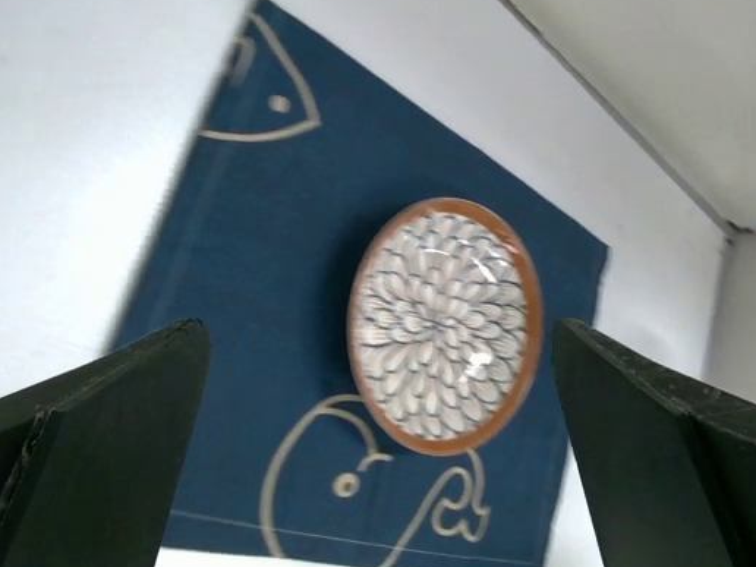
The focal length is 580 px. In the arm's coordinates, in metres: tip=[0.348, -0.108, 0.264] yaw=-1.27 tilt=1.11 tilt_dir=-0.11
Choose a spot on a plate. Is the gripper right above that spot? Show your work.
Plate: at (444, 325)
Spot straight below the gripper: (130, 321)
Gap right in the picture ≈ 0.249 m
Gap up in the picture ≈ -0.007 m
Picture right, in the arm's axes = (cos(yaw), sin(yaw)) = (cos(-1.27), sin(-1.27)) = (0.296, -0.955)
Picture up, in the arm's axes = (-sin(yaw), cos(yaw)) = (0.955, 0.296)
Move = gap right * picture right + gap up * picture up = 0.249 * (0.296, -0.955) + (-0.007) * (0.955, 0.296) = (0.067, -0.240) m
Target = tip + move = (0.348, -0.108) + (0.067, -0.240) = (0.415, -0.348) m
Distance to move = sqrt(0.067^2 + (-0.240)^2) = 0.249 m
Lined up (within 0.02 m)? 0.249 >= 0.02, so no
